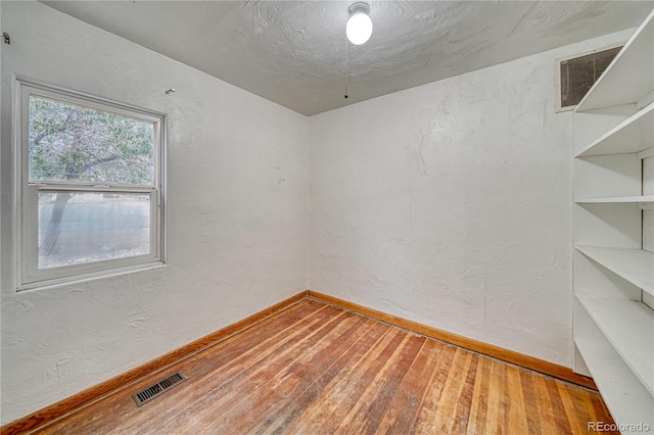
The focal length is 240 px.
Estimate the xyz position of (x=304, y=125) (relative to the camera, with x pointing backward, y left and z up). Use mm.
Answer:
(-3242, 306, 1229)

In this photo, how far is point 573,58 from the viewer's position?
5.70ft

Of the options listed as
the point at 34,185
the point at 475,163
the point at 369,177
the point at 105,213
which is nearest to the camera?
the point at 34,185

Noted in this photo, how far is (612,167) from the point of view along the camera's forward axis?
1.62 metres

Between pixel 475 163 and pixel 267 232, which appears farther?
pixel 267 232

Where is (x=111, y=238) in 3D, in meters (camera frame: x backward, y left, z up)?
(-1.76, 1.55, -0.15)

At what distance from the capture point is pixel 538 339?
1.89m

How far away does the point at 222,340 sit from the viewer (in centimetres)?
229

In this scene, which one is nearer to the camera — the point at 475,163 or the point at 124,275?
the point at 124,275

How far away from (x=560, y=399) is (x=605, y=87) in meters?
1.96

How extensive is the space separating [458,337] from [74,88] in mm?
3442

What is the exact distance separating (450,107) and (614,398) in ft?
7.24

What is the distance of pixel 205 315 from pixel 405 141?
2.54m

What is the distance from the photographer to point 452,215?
88.7 inches

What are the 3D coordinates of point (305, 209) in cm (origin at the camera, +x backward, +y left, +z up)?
(-330, 30, 10)

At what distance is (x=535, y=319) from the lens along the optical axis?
1904mm

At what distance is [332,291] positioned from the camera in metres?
3.12

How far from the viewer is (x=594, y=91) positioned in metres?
1.44

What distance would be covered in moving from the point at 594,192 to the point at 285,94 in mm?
2713

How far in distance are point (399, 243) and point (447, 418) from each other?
4.71 ft

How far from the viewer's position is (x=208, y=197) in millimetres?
2236

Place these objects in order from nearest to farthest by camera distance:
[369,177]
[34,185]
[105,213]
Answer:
1. [34,185]
2. [105,213]
3. [369,177]

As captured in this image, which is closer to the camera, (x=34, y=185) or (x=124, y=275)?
(x=34, y=185)
